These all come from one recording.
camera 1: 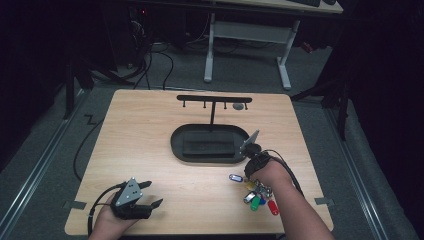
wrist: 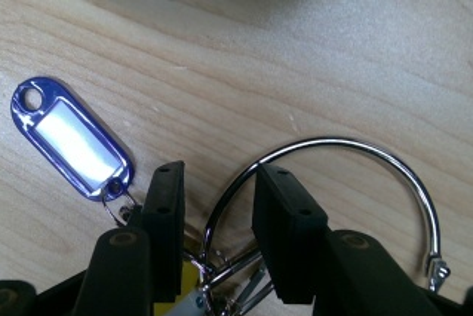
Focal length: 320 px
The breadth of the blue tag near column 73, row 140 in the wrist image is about 2.1 cm.
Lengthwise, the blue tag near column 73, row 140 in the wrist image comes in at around 4.8 cm.
